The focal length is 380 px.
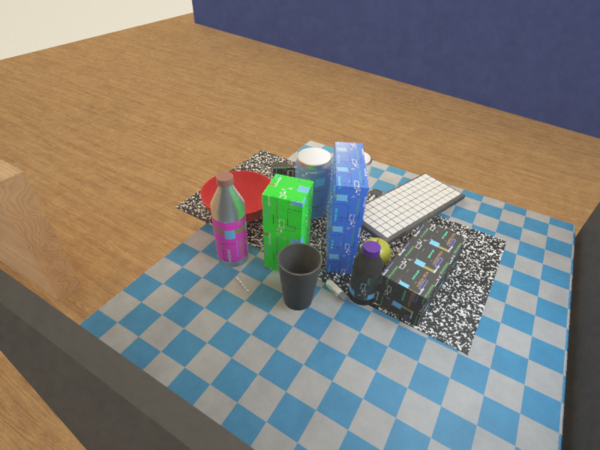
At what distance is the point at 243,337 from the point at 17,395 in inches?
48.40

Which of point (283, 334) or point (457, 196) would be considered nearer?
point (283, 334)

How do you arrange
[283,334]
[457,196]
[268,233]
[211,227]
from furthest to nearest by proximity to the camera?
1. [457,196]
2. [211,227]
3. [268,233]
4. [283,334]

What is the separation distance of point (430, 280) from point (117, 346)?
21.37 inches

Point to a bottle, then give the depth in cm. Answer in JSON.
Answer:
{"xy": [366, 274], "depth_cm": 66.0}

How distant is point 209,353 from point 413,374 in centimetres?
33.5

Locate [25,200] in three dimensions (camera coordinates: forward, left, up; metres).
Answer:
(1.390, 0.999, 0.089)

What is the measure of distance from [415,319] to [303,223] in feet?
0.854

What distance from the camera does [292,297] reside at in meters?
0.675

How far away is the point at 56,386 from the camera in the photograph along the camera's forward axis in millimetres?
433

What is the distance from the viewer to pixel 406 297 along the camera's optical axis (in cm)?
66.0

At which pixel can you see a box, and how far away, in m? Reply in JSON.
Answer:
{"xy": [286, 215], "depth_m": 0.672}

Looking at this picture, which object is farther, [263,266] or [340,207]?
[263,266]

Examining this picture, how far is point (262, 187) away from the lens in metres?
0.937

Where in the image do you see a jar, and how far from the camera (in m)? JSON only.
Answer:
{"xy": [316, 172], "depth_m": 0.813}

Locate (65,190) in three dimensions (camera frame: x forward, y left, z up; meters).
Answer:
(2.303, 1.416, 0.211)

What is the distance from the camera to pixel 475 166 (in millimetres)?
2693

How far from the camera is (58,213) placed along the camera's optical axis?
2.136m

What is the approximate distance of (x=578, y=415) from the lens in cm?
56.9

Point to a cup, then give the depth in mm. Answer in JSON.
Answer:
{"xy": [298, 283], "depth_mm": 641}

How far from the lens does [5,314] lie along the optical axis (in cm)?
32.8
